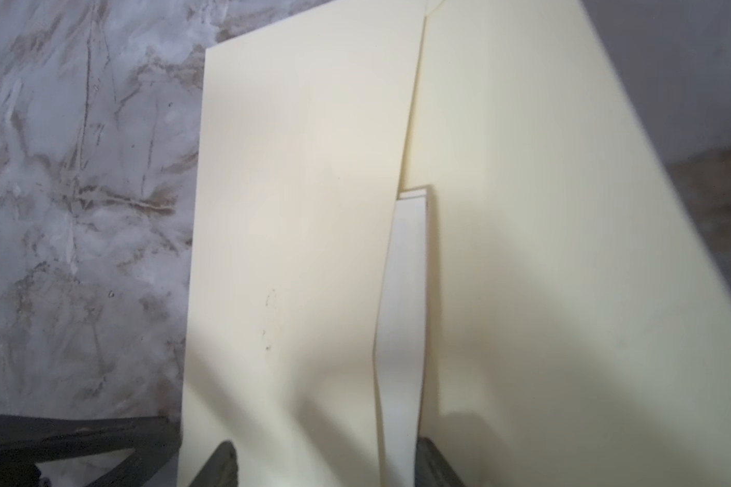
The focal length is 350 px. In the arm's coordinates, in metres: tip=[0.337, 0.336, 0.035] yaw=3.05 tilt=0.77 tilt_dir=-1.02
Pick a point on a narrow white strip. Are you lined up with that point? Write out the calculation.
Narrow white strip: at (405, 302)
Spot straight below the gripper: (346, 439)
Offset right in the image ≈ 0.019 m
Offset up in the image ≈ 0.040 m
Image right, in the arm's axes = (cos(yaw), sin(yaw)) = (cos(3.05), sin(3.05)) = (-0.996, 0.091)
Image up, in the arm's axes = (-sin(yaw), cos(yaw)) = (-0.091, -0.996)
Move = offset right × image right + offset up × image up = 0.019 × (-0.996, 0.091) + 0.040 × (-0.091, -0.996) = (-0.023, -0.038) m
New position = tip + move = (0.337, 0.336) + (-0.023, -0.038) = (0.314, 0.298) m
Distance to move = √((-0.023)² + (-0.038)²) = 0.044 m
Lined up (within 0.02 m)? 0.044 ≥ 0.02, so no
